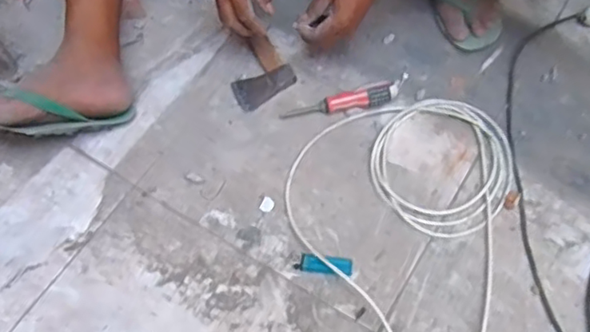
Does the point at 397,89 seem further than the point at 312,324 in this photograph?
Yes

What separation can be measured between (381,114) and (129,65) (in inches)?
16.06

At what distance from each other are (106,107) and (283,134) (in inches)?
10.41

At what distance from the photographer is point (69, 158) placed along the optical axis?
35.07 inches

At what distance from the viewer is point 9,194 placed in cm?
87.0

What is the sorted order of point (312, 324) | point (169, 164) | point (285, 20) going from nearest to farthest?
1. point (312, 324)
2. point (169, 164)
3. point (285, 20)

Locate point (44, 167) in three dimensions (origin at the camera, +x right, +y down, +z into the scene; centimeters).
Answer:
(-36.6, 0.2, 88.7)

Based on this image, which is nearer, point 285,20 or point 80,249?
point 80,249

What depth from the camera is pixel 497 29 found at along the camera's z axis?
3.199 feet

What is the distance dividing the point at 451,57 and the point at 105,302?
636 mm

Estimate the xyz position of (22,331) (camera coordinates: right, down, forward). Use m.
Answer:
(-0.348, 0.212, 0.776)

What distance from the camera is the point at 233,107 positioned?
0.93 m

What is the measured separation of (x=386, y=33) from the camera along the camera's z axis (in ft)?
3.23

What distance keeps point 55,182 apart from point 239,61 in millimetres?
334

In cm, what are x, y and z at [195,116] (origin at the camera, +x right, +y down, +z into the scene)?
(-15.2, -7.5, 92.6)

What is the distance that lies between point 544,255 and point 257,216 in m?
0.39

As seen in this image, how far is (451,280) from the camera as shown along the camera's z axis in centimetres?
80.2

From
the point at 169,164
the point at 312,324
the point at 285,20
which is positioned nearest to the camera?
the point at 312,324

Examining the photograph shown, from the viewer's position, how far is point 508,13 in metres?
1.01

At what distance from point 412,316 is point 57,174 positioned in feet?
1.77

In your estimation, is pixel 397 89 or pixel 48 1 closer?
pixel 397 89

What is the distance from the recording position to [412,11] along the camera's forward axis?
1.00 meters

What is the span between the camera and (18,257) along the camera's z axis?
82.3 cm
